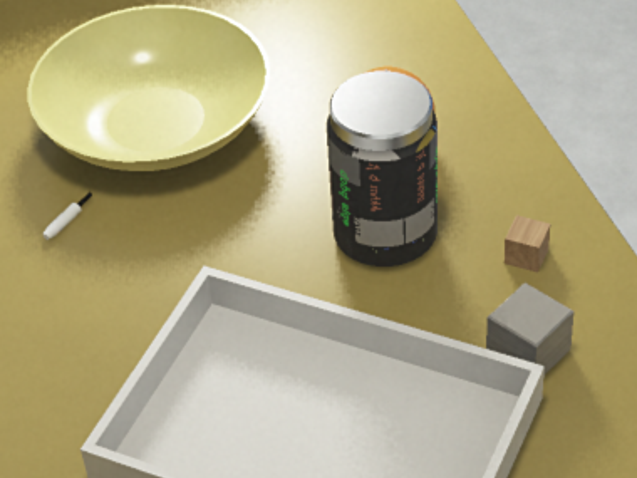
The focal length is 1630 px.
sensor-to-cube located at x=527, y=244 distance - 1.20 m
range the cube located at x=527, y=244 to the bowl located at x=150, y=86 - 0.37 m
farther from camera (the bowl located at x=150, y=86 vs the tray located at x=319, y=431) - the bowl
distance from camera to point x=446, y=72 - 1.38 m
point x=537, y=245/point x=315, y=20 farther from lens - point x=315, y=20
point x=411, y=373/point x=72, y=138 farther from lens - point x=72, y=138
